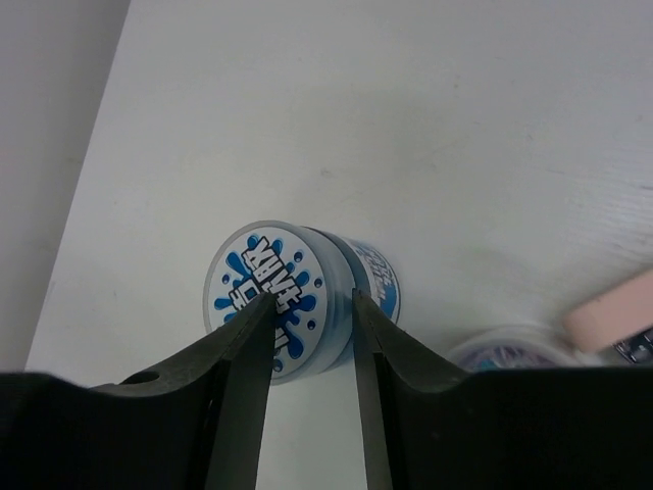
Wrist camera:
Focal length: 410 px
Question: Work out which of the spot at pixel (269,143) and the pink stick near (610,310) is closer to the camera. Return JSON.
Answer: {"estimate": "pink stick near (610,310)"}

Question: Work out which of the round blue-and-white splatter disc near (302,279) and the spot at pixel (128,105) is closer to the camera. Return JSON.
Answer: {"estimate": "round blue-and-white splatter disc near (302,279)"}

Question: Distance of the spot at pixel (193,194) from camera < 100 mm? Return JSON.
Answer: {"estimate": false}

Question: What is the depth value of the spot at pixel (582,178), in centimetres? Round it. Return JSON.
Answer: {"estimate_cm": 16}

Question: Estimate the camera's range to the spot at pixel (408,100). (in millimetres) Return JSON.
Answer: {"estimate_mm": 206}

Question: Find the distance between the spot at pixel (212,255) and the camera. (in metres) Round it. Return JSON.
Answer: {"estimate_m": 0.26}

